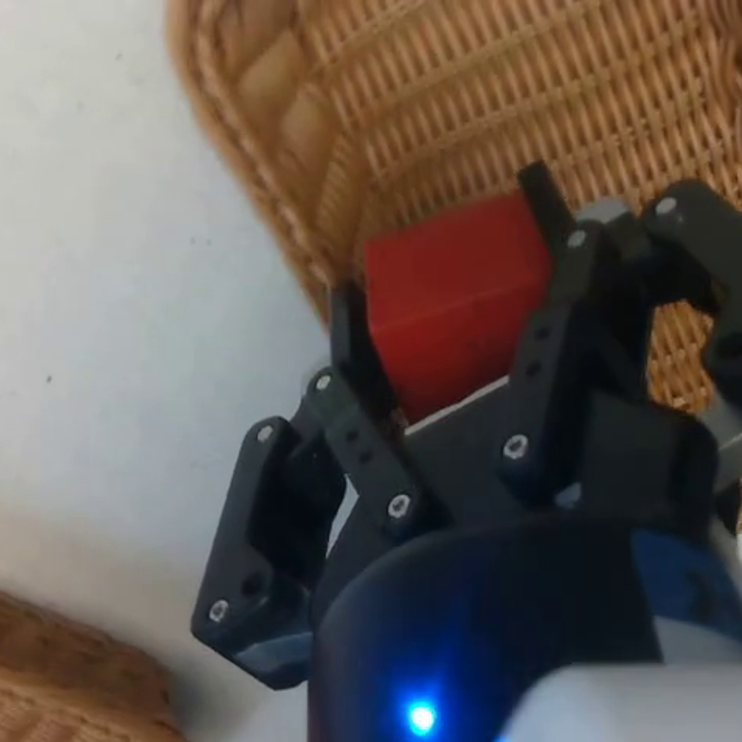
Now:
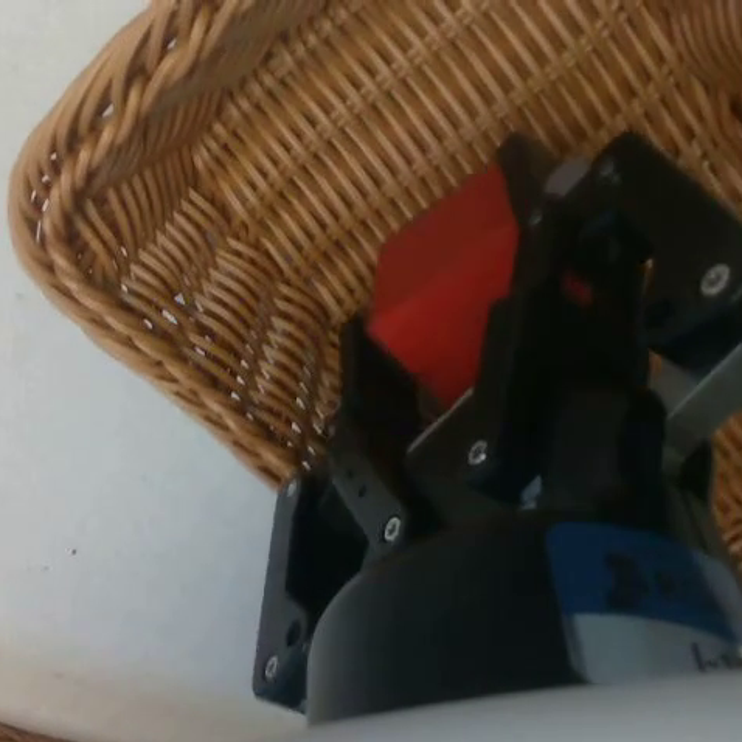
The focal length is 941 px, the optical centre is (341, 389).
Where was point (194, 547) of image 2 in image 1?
[168, 391]
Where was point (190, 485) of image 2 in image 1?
[183, 327]
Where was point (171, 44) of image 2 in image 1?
out of view
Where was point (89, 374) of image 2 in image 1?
[120, 198]
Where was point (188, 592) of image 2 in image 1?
[149, 437]
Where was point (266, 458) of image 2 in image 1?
[321, 275]
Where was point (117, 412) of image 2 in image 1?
[136, 241]
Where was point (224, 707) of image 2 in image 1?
[147, 561]
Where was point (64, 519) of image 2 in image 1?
[49, 343]
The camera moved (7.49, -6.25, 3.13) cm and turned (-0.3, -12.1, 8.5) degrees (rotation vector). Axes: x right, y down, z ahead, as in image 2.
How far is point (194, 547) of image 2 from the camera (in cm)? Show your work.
Match in image 1: (168, 391)
Lens distortion: small
Corrected for the turn = (168, 391) rotated by (0.3, 12.1, -8.5) degrees = (370, 397)
Shift in x = 370 − 194 = 176 px
Pixels from centre = 370 − 341 = 29 px
Depth = (focal length × move right − pixels from centre × move ahead) ÷ shift = (941 × 7.49 − 29 × 3.13) ÷ 176 = (7048.09 − 90.77) ÷ 176 = 6957.32 ÷ 176 = 39.5 cm
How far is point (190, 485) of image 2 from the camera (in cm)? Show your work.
Match in image 1: (183, 327)
Lens distortion: small
Corrected for the turn = (183, 327) rotated by (0.3, 12.1, -8.5) degrees = (375, 332)
Shift in x = 375 − 190 = 185 px
Pixels from centre = 375 − 341 = 34 px
Depth = (focal length × move right − pixels from centre × move ahead) ÷ shift = (941 × 7.49 − 34 × 3.13) ÷ 185 = (7048.09 − 106.42) ÷ 185 = 6941.67 ÷ 185 = 37.5 cm
